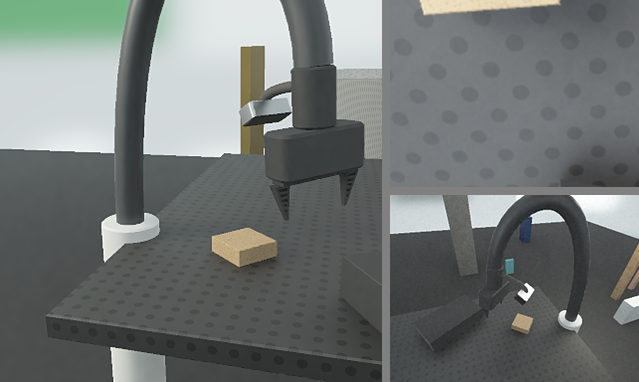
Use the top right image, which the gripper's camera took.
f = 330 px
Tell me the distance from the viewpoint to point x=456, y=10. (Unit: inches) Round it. approx. 6 in
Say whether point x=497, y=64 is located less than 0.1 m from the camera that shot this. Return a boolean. false
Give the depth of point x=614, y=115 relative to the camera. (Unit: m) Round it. approx. 0.20 m
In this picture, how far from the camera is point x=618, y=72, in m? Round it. approx. 0.19 m
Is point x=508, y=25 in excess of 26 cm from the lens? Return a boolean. false
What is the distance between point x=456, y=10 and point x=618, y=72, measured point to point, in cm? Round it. approx. 9 cm
